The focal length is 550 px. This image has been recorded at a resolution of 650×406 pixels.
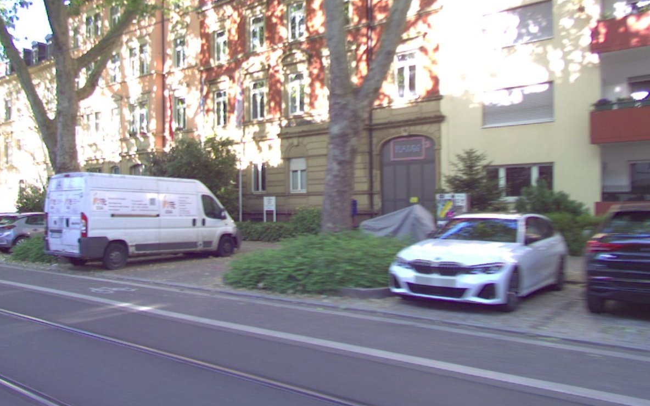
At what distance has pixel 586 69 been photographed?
19.0 m

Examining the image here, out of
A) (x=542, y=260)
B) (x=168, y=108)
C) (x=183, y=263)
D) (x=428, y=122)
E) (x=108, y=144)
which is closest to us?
(x=542, y=260)

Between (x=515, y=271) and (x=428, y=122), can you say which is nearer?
(x=515, y=271)

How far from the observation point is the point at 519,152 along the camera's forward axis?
20.2 m

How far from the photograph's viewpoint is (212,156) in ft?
81.3

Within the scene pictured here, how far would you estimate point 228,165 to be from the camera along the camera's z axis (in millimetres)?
23923

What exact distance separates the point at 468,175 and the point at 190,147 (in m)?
12.2

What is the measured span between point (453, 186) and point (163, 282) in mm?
13203

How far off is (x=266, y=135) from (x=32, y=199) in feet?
65.3

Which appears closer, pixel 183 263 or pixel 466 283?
pixel 466 283

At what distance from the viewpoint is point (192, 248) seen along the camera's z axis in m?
15.8

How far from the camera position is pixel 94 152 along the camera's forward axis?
1370 inches

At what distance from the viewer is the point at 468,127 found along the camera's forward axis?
2117 centimetres

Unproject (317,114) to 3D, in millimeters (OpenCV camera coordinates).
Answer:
(-399, -3851, 24699)

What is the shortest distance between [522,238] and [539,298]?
3.74 ft

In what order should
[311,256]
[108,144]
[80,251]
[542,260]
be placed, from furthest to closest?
1. [108,144]
2. [80,251]
3. [311,256]
4. [542,260]

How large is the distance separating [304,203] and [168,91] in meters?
12.2

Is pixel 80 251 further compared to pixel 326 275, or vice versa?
pixel 80 251

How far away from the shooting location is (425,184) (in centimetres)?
2240

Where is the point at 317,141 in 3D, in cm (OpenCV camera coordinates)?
(-39, -268, 2478)

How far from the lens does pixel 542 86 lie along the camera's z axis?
19895 millimetres

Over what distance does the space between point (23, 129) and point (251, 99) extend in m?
25.4

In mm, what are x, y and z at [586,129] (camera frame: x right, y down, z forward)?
(8459, -2349, 18978)
